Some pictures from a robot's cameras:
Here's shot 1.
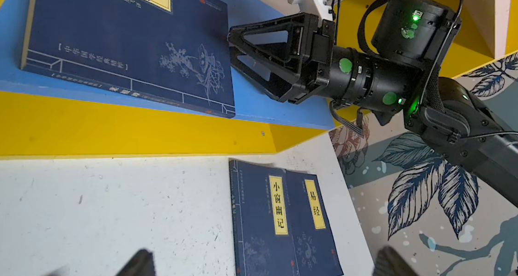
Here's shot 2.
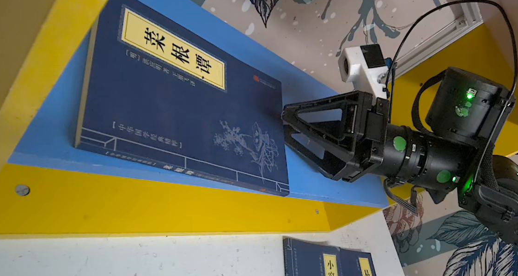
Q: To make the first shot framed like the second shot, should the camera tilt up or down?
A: up
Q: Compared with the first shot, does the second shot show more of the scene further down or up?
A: up
